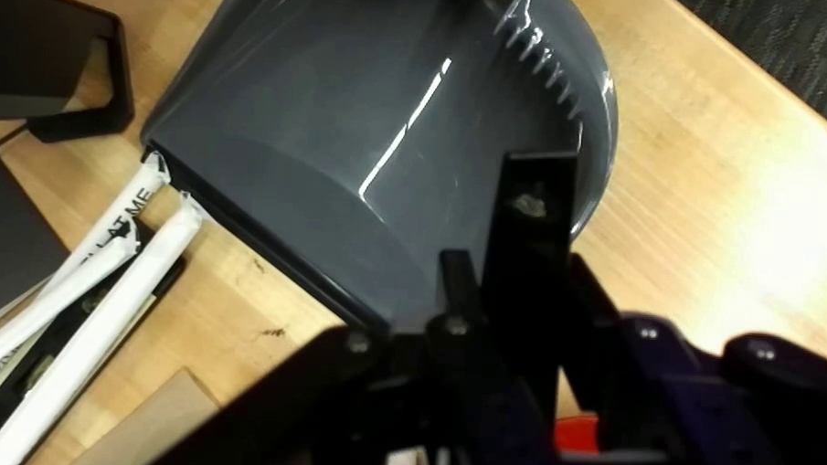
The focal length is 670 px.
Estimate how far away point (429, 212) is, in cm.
37.7
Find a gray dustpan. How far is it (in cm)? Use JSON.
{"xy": [396, 61], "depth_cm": 37.8}
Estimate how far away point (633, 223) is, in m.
0.380
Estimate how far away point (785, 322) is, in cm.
37.5
